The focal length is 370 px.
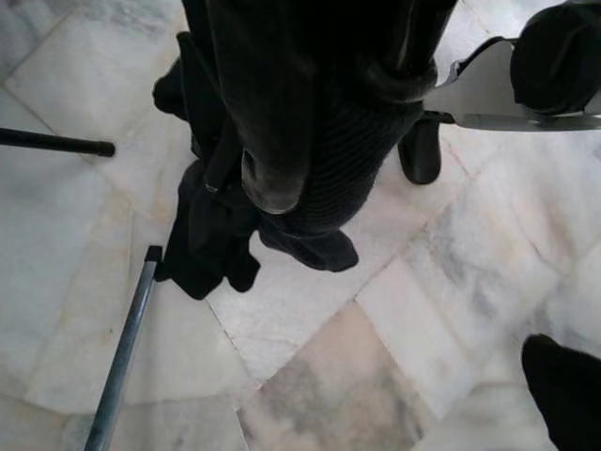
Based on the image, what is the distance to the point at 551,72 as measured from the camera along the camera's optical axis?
0.31 metres

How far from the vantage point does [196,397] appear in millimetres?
623

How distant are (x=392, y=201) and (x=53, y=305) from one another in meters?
0.57

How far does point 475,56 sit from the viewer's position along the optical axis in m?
0.41

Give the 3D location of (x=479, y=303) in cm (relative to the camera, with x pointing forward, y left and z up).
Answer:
(67.0, -32.4, -13.5)

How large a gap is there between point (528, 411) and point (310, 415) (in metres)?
0.42

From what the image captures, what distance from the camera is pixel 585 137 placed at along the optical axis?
66.4cm

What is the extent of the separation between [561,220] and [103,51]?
82.3cm

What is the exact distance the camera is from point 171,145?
584mm

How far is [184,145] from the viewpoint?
586 millimetres

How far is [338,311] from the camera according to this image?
64.0 centimetres

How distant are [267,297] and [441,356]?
335 mm

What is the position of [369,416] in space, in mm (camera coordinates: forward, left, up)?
(665, -125, -336)

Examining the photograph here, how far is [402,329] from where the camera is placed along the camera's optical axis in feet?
2.15

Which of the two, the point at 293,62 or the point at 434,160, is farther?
the point at 434,160

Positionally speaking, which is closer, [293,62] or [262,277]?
[293,62]

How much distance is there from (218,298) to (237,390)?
164 mm

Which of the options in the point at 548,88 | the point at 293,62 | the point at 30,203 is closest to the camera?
the point at 293,62

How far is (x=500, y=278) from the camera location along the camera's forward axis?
67.1 cm

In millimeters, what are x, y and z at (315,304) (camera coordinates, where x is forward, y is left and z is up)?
(634, -26, -128)

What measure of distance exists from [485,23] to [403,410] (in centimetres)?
68.7

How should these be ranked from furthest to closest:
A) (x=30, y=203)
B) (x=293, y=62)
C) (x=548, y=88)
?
(x=30, y=203)
(x=548, y=88)
(x=293, y=62)

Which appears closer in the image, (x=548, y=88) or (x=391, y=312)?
(x=548, y=88)
